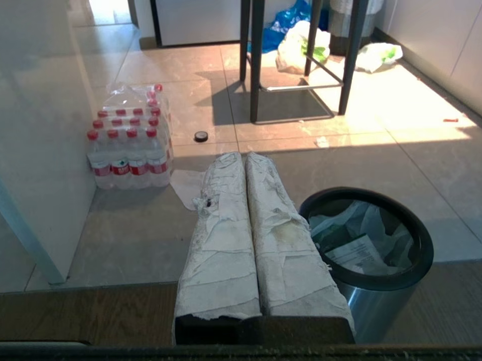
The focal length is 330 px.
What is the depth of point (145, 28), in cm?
217.2
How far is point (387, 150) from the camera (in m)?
1.23
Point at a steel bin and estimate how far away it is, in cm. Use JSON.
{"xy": [369, 281], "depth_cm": 46.5}
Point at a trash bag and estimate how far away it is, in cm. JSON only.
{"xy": [359, 237], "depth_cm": 62.5}
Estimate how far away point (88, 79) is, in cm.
112.7
